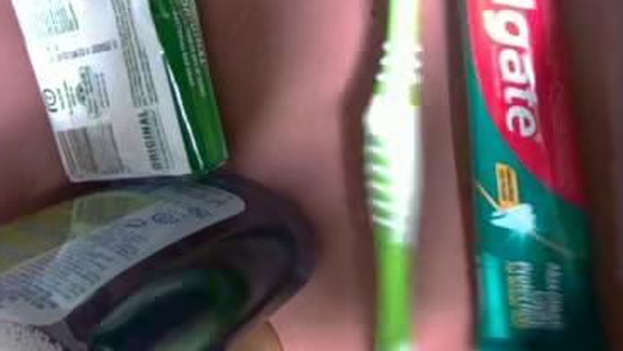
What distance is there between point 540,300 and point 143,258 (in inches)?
3.82

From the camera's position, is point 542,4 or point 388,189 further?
point 388,189

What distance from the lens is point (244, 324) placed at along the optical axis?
0.15m

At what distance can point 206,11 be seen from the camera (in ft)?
0.56

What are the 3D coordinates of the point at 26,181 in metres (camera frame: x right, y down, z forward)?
(-0.092, 0.002, 0.179)

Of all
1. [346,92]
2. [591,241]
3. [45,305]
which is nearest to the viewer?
[45,305]

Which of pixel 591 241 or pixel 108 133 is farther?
pixel 108 133

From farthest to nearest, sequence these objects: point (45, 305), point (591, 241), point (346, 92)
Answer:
point (346, 92) → point (591, 241) → point (45, 305)

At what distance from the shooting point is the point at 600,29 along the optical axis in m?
0.12

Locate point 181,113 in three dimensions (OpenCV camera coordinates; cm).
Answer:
(-3.6, -1.7, 15.7)

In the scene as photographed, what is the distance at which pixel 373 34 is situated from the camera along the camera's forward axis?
150 mm

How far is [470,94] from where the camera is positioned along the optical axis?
0.13 meters

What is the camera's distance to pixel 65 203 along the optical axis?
168 millimetres

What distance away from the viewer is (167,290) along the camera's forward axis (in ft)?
0.40

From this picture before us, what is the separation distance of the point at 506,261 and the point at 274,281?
0.06 meters

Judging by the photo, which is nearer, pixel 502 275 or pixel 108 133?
pixel 502 275

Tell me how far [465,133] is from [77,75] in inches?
4.44

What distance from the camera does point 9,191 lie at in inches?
6.84

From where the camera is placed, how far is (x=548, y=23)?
0.12 meters

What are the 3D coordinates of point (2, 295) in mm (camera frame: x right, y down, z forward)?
(-60, 23, 107)

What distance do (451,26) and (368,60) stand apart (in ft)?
0.08

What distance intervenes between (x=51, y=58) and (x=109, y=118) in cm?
2.6

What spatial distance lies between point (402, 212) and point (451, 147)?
0.073ft
